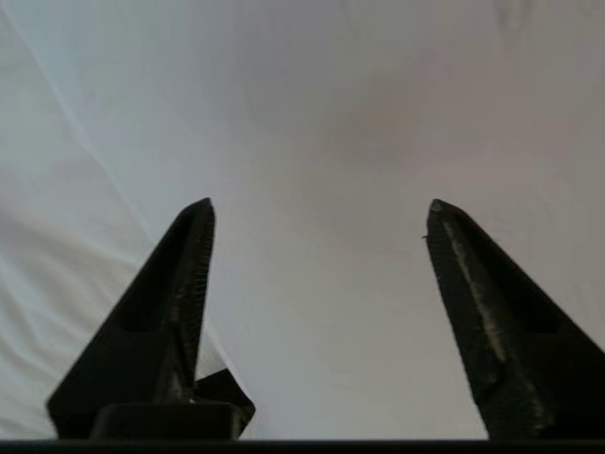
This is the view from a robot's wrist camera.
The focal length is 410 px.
**Question:** Determine whether the spot at pixel (67, 250) is located at a distance greater than 500mm from the camera.
**Answer:** No

**Question:** What is the distance between the camera and the spot at pixel (63, 200)? No need to be exact.
**Answer:** Approximately 311mm

**Question:** Estimate depth: the spot at pixel (11, 400). No need to be exact.
**Answer:** Approximately 355mm

**Question:** What depth would a depth sensor at the camera report for the spot at pixel (90, 314)? No need to be exact.
**Answer:** Approximately 340mm

